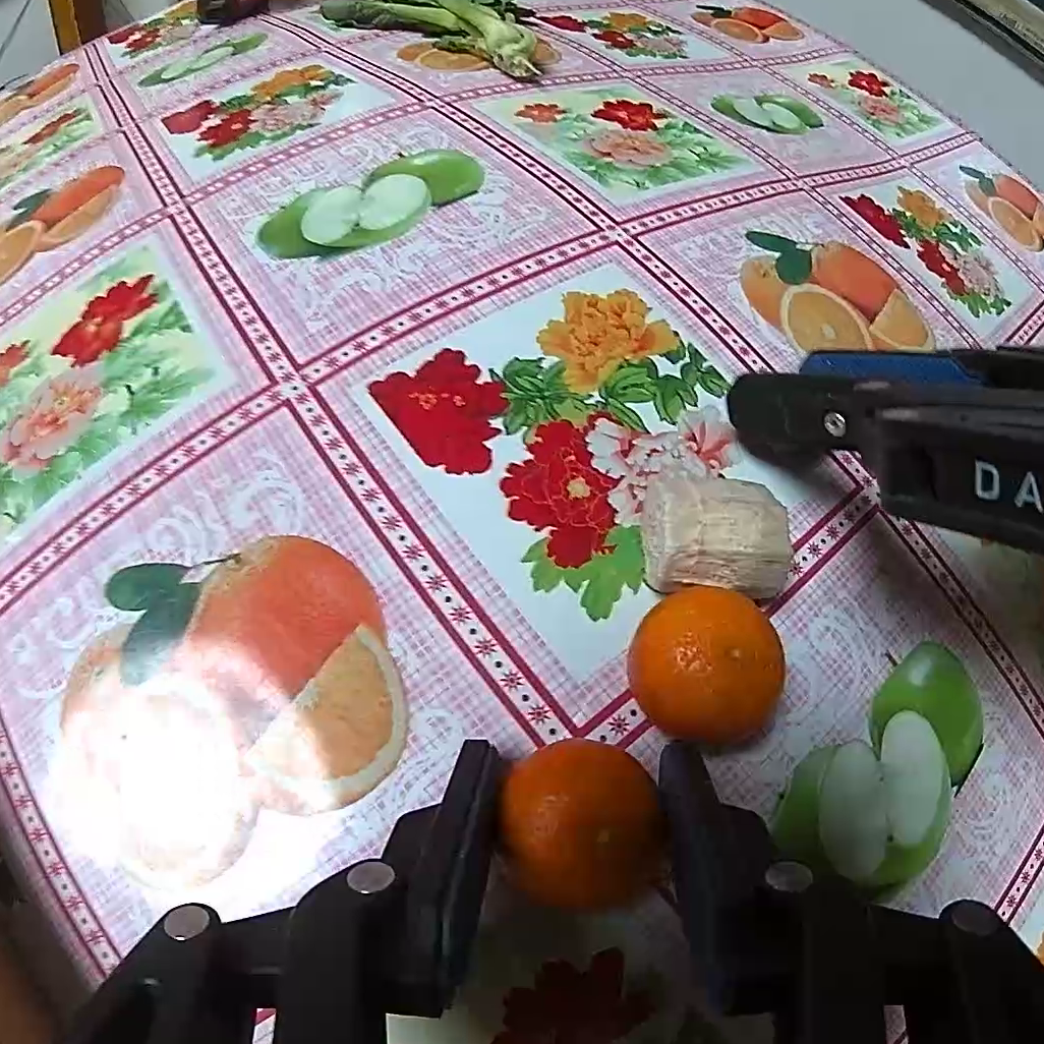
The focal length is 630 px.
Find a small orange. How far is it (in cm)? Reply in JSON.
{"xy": [707, 657], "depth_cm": 12.3}
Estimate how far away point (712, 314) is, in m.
0.19
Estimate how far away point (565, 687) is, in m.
0.14
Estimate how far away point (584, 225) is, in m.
0.20
